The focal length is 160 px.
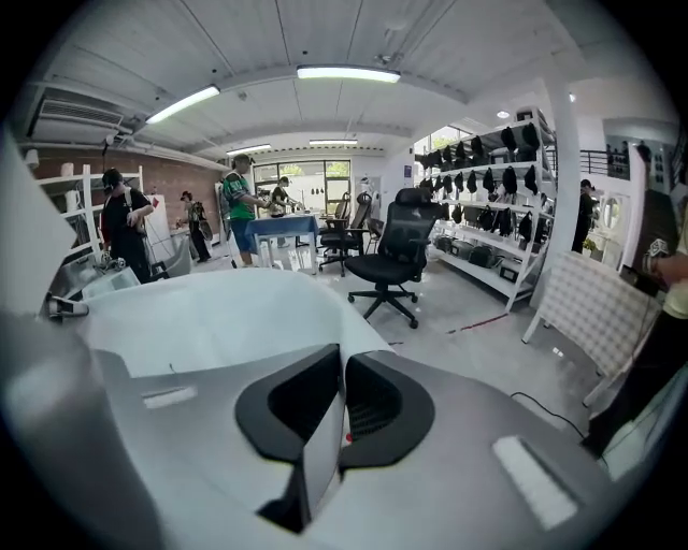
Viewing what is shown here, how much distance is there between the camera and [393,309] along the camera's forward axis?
1440 mm

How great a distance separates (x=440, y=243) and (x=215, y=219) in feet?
20.622

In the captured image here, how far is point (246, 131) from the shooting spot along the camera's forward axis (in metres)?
2.758

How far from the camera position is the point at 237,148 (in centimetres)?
335.8

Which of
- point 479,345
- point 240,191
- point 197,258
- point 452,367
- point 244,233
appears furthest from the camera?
point 197,258

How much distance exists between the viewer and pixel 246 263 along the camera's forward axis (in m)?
2.105

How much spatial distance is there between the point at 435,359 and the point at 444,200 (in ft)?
7.190

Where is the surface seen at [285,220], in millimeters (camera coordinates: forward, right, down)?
(1830, -678, -584)

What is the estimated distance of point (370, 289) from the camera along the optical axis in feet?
5.914

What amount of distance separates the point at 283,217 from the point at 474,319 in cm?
230.4

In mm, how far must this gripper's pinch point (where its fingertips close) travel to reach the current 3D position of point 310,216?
1907

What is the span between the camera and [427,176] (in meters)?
2.346

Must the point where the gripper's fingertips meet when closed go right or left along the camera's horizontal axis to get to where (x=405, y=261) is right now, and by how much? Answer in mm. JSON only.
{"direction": "right", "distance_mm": 592}

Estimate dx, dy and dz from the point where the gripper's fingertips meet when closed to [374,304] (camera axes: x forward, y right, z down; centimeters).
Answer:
(121.3, 27.6, 23.8)

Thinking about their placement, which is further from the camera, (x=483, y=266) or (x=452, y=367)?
(x=483, y=266)

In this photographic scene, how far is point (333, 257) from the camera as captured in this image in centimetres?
248.4

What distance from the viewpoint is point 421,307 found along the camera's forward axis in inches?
56.85

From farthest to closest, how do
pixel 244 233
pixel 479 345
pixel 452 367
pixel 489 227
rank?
pixel 244 233
pixel 489 227
pixel 479 345
pixel 452 367

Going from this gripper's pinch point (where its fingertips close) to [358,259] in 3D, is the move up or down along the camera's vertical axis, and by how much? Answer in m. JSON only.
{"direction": "up", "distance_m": 0.141}

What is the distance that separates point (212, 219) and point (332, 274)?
4828 mm

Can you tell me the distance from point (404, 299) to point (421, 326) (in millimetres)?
408

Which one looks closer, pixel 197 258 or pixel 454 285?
pixel 454 285

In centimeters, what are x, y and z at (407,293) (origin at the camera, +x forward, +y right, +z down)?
(150.5, 63.8, 23.5)

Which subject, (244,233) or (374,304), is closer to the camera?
(374,304)

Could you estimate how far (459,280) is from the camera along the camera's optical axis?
1913mm

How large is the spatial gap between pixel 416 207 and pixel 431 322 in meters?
1.031

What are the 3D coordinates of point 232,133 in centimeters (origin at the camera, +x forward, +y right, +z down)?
(269.2, -257.9, -320.6)
